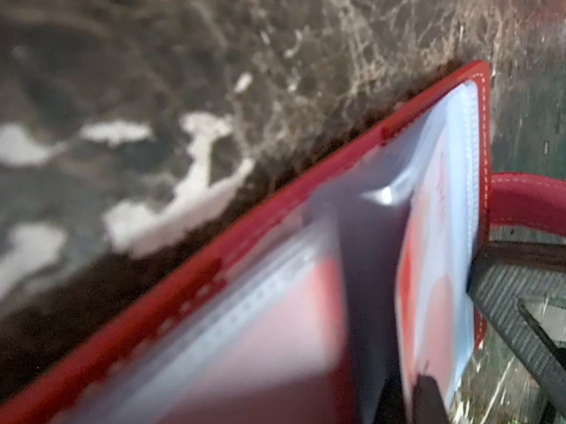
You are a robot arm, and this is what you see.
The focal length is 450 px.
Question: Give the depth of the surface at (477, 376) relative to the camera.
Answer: 19.3 centimetres or so.

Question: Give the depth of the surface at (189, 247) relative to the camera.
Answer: 6.8 centimetres or so.

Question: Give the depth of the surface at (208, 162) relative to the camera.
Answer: 6.6 centimetres or so.

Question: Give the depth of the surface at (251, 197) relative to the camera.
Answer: 7.3 centimetres or so.

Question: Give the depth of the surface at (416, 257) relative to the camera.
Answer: 9.5 centimetres or so.

